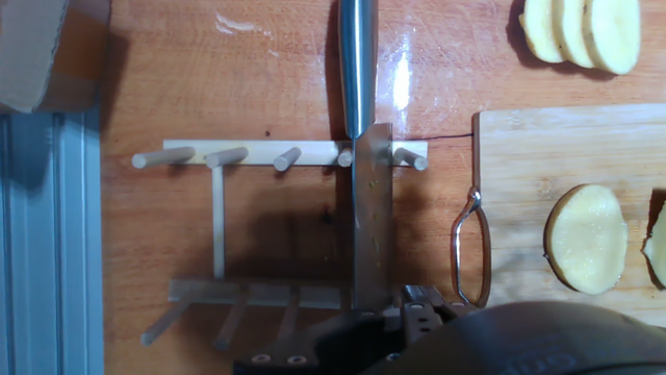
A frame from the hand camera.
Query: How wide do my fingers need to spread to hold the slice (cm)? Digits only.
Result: 6.3
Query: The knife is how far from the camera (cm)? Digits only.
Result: 32.8
